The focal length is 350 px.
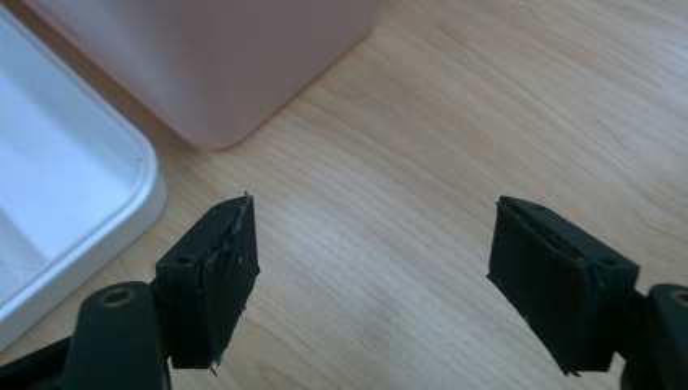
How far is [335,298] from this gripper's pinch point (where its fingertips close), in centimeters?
6.4

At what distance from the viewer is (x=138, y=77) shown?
0.143 m

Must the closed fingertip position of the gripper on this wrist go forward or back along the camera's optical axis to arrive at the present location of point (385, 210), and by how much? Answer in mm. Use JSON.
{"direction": "forward", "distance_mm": 67}

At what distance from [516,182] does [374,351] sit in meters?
0.118

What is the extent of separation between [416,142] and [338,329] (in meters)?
0.107

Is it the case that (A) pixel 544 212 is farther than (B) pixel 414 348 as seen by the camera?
No

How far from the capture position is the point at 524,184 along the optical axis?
19.3 centimetres

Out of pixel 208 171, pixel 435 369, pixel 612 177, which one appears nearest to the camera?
pixel 435 369

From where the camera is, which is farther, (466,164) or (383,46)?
(383,46)

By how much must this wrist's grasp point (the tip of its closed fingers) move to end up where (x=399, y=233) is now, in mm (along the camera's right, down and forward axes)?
(19, 13, 63)

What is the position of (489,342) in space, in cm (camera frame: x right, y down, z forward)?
(6.6, 6.7, 15.9)

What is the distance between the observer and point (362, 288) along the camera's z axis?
16.3 centimetres

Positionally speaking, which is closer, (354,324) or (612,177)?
(354,324)

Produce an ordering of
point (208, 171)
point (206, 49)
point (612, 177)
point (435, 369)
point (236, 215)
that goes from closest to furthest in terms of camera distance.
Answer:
point (236, 215), point (206, 49), point (435, 369), point (208, 171), point (612, 177)

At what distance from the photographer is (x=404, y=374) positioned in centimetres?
15.0

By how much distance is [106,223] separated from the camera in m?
0.137

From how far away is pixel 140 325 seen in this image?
0.057 meters

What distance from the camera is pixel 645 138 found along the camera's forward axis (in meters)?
0.213

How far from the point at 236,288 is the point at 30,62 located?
0.689 feet

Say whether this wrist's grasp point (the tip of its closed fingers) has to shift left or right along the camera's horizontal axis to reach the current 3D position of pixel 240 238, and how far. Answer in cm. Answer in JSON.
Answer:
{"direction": "left", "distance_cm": 3.4}

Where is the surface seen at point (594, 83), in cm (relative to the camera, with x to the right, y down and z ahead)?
(16.3, -7.2, 22.7)

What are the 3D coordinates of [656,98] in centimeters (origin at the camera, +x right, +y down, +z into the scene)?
(20.2, -6.2, 22.7)

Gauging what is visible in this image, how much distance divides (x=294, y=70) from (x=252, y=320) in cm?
12.3

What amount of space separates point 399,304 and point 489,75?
154 mm

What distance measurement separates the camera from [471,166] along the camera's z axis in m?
0.194

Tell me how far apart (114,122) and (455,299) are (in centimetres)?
17.4

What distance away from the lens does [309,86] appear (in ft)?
0.676
